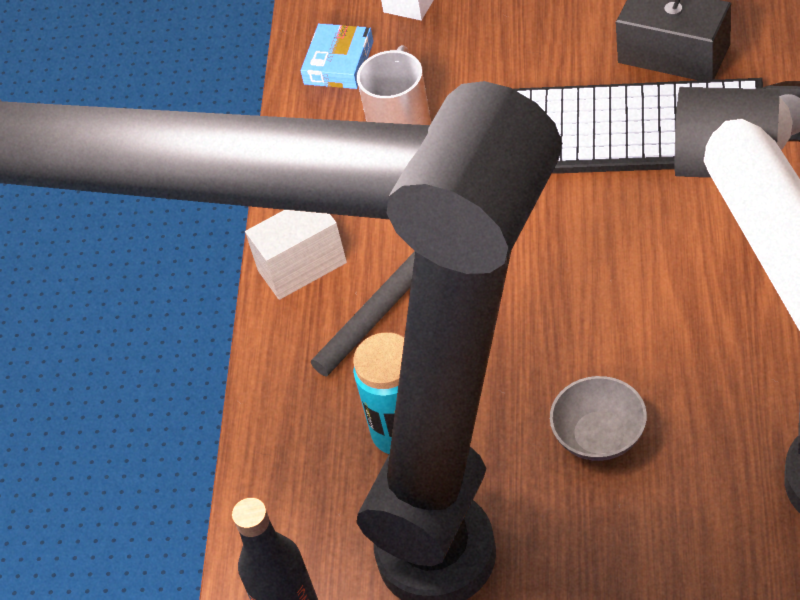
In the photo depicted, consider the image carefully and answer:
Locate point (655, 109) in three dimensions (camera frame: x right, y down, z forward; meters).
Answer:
(0.301, -0.224, 2.037)

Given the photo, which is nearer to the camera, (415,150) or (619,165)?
(415,150)

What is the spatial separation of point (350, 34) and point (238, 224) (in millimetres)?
874

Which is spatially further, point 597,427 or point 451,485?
point 597,427

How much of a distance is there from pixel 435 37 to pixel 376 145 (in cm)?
99.4

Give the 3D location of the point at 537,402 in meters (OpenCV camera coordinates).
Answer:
(0.146, 0.109, 1.833)

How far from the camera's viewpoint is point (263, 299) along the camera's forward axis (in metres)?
1.968

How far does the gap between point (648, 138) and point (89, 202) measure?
1.354 meters

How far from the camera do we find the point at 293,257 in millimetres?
1928

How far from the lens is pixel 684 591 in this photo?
167.8cm

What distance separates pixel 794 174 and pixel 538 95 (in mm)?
572

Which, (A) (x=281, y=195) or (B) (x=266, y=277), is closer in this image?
(A) (x=281, y=195)

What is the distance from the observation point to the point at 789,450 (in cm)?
171.9

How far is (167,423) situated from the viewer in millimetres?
2761

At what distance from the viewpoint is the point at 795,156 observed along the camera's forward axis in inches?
78.23

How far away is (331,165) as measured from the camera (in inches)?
48.58

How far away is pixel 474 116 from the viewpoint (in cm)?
118.2
